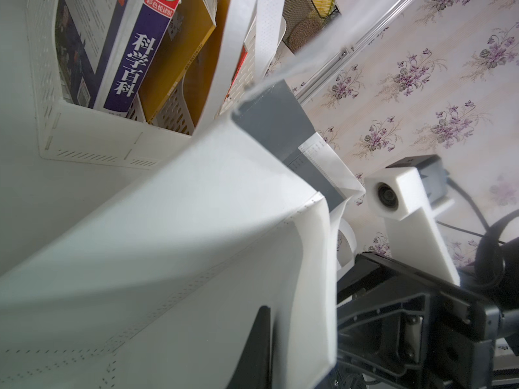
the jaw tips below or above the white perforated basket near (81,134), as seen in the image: below
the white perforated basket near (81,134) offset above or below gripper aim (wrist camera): 3.0 cm up
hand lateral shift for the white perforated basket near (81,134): 22.7 cm to the left
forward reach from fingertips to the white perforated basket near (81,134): 19.2 cm
